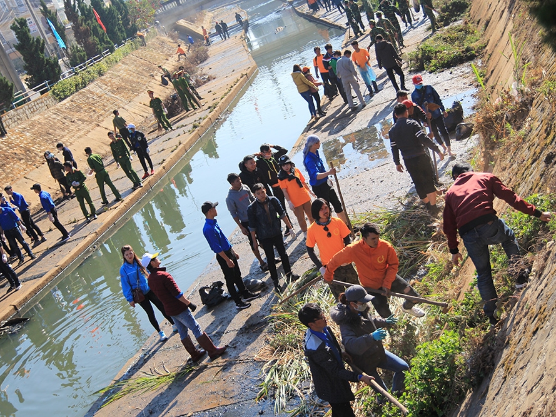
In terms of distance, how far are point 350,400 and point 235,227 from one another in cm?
895

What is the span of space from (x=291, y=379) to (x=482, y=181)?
3219 mm

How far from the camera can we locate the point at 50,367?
1055 centimetres

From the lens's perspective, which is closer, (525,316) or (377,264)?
(525,316)

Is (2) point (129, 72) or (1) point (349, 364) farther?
(2) point (129, 72)

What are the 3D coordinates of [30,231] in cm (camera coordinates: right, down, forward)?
(-663, 60, 1611)

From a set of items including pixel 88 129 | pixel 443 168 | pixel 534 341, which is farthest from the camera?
pixel 88 129

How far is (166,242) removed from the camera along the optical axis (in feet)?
47.8

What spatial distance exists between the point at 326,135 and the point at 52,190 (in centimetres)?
1050

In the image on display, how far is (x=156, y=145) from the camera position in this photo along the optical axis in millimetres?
22944

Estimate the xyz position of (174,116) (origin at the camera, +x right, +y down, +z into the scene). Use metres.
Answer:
(-4.83, -4.27, 28.00)

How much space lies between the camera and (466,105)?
41.5ft

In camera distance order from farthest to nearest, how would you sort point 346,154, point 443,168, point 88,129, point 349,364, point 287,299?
point 88,129, point 346,154, point 443,168, point 287,299, point 349,364

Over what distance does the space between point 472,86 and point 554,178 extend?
867 cm

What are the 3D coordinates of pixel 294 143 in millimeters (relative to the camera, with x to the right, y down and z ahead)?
(481, -1927, 17901)

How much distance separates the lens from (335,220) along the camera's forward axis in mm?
7282

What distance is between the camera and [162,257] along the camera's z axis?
44.6 ft

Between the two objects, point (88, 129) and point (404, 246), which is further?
point (88, 129)

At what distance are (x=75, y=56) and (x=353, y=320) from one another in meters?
35.1

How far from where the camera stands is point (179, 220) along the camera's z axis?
51.8ft

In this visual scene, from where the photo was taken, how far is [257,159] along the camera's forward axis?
34.5 feet

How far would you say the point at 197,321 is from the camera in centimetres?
949

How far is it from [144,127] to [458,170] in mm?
24666
